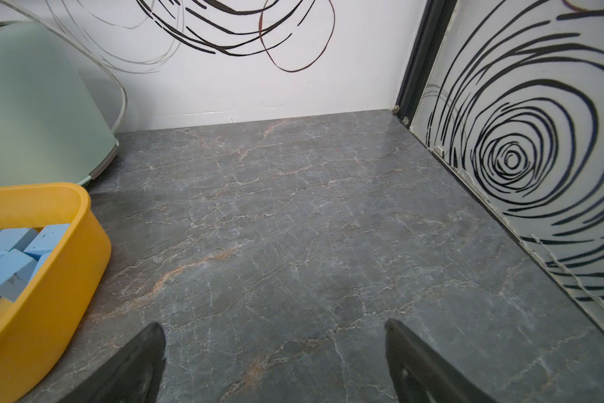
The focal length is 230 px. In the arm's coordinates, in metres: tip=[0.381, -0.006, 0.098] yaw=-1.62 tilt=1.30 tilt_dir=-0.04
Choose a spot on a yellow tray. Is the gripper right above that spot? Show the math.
Yellow tray: at (8, 352)
Going straight down, the gripper lands at: (282, 386)
Gap right in the image ~ -0.160 m
Gap up in the image ~ 0.007 m
Image right, in the arm's axes = (cos(yaw), sin(yaw)) = (cos(-1.62), sin(-1.62)) = (-0.049, -0.999)
Image up, in the arm's axes = (-sin(yaw), cos(yaw)) = (0.999, -0.049)
Move = gap right * image right + gap up * image up = -0.160 * (-0.049, -0.999) + 0.007 * (0.999, -0.049) = (0.015, 0.159) m
New position = tip + move = (0.381, -0.006) + (0.015, 0.159) = (0.396, 0.153) m
Distance to move = sqrt(0.015**2 + 0.159**2) = 0.160 m
Lined up (within 0.02 m)? 0.160 >= 0.02, so no
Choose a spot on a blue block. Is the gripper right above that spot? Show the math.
Blue block: at (4, 277)
Going straight down, the gripper lands at: (282, 386)
Gap right in the image ~ -0.230 m
Gap up in the image ~ 0.064 m
Image right, in the arm's axes = (cos(yaw), sin(yaw)) = (cos(-1.62), sin(-1.62)) = (-0.049, -0.999)
Image up, in the arm's axes = (-sin(yaw), cos(yaw)) = (0.999, -0.049)
Move = gap right * image right + gap up * image up = -0.230 * (-0.049, -0.999) + 0.064 * (0.999, -0.049) = (0.075, 0.227) m
New position = tip + move = (0.381, -0.006) + (0.075, 0.227) = (0.456, 0.221) m
Distance to move = sqrt(0.075**2 + 0.227**2) = 0.239 m
Lined up (within 0.02 m)? 0.239 >= 0.02, so no
